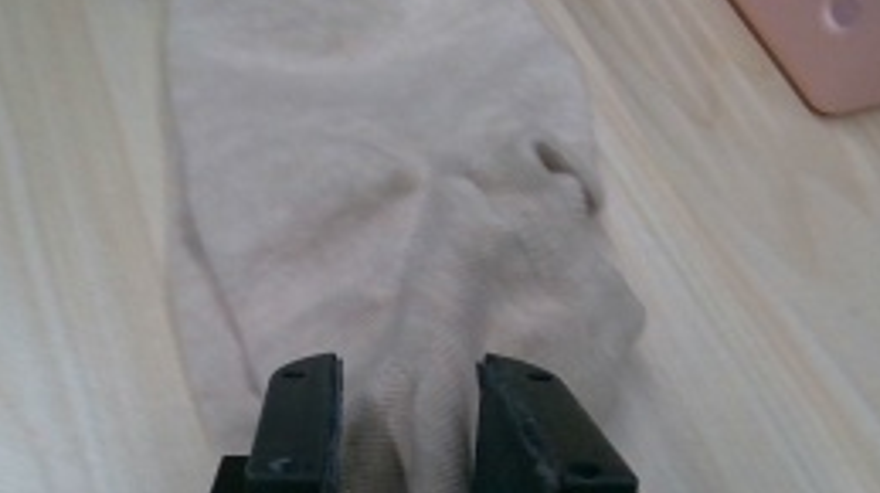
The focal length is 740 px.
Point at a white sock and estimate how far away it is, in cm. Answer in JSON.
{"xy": [389, 239], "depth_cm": 14.4}
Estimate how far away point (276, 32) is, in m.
0.173
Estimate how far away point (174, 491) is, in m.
0.133
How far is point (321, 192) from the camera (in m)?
0.151
